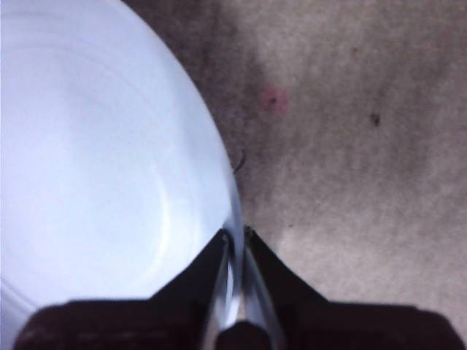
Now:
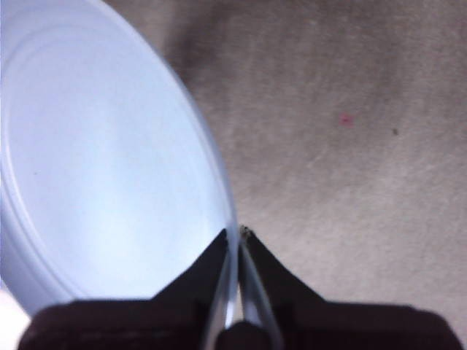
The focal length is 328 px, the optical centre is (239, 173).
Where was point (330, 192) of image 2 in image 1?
hidden
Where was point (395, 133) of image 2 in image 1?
[375, 126]
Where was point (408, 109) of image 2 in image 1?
[402, 72]
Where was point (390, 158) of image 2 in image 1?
[367, 176]
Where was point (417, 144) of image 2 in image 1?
[419, 146]
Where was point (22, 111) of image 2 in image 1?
out of view
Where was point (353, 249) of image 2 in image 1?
hidden
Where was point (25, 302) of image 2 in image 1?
out of view
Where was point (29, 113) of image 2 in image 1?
out of view
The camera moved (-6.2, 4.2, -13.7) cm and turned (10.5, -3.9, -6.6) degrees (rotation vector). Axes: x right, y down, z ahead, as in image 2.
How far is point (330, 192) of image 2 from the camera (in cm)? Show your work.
Match in image 1: hidden, so can't triangulate
Depth by eye ≈ 27.4 cm
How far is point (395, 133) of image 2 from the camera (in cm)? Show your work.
Match in image 1: (375, 126)
Lens distortion: small
Without the rotation = (375, 126) rotated by (-10.5, 3.9, 6.6) degrees = (402, 203)
Parallax in y = 203 − 133 = 70 px
Pixels from centre = 203 − 173 = 30 px
Depth = (focal length × move down − pixels from centre × move ahead) ÷ parallax = (328 × 4.2 − 30 × (-13.7)) ÷ 70 = (1377.6 − (-411)) ÷ 70 = 1788.6 ÷ 70 = 25.6 cm
